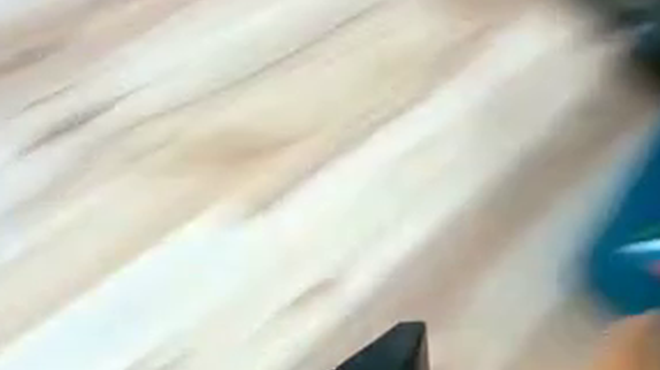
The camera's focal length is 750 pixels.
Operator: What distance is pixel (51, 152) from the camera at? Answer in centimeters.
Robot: 42.6 cm
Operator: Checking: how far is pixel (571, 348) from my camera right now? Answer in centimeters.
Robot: 42.3 cm
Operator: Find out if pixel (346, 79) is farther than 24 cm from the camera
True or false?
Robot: true
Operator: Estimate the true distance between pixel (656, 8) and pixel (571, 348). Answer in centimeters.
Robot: 29.0 cm
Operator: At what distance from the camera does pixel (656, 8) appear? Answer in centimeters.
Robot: 54.9 cm
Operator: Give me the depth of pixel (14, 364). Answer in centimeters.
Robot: 37.1 cm
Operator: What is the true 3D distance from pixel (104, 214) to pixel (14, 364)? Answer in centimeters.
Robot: 8.4 cm
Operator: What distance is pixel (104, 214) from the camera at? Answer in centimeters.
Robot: 41.5 cm
